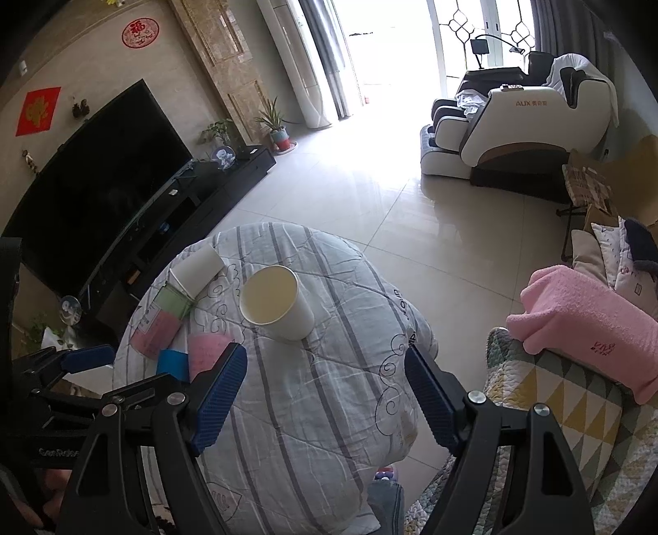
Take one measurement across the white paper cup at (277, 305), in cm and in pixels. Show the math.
Physical size: about 7.0 cm
Opposite edges: (246, 319), (303, 294)
Apparent size = sqrt((303 - 246)^2 + (319 - 294)^2) = 62 px
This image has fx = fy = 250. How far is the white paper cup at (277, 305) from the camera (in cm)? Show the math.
Distance = focal length * physical size / apparent size = 250 * 7.0 / 62 = 28.2 cm
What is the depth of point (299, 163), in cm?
203.1
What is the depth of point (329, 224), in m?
1.504
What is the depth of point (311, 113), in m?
2.248
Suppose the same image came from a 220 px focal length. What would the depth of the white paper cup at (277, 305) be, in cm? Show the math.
Distance = focal length * physical size / apparent size = 220 * 7.0 / 62 = 24.8 cm
